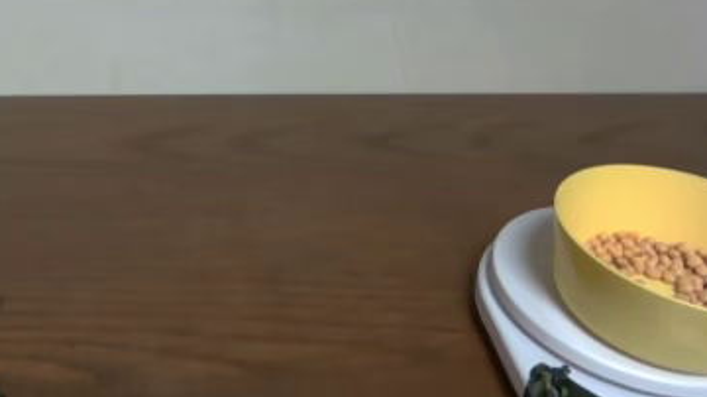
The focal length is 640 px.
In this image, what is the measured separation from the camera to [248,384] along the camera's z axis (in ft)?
1.009

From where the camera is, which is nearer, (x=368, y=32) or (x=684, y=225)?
(x=684, y=225)

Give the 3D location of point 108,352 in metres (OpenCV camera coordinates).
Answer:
(-0.124, 0.078, 0.310)

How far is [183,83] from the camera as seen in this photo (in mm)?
587

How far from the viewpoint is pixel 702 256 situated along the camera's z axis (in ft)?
1.183

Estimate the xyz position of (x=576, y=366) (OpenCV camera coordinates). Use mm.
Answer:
(102, 78, 315)

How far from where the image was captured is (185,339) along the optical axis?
32.7 cm

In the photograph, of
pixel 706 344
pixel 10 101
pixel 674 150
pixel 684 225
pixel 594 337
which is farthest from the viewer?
pixel 674 150

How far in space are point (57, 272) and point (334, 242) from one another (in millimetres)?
172

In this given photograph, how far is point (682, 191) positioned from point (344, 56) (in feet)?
1.102

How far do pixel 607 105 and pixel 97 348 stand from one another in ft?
1.811

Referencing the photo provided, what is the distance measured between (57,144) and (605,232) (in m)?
0.395

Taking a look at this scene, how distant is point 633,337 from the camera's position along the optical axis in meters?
0.297

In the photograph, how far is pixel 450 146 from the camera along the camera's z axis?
555 millimetres

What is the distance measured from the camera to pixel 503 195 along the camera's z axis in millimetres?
492

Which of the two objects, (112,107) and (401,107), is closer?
(112,107)

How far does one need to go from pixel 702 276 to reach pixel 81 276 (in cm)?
33.3

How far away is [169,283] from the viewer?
361 mm

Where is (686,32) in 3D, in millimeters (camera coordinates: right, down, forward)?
(332, -168, 688)

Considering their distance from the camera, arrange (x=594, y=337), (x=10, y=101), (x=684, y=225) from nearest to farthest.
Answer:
(x=594, y=337) → (x=684, y=225) → (x=10, y=101)

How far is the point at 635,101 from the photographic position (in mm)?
692

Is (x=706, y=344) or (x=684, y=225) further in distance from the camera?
(x=684, y=225)

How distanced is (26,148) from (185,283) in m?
0.213
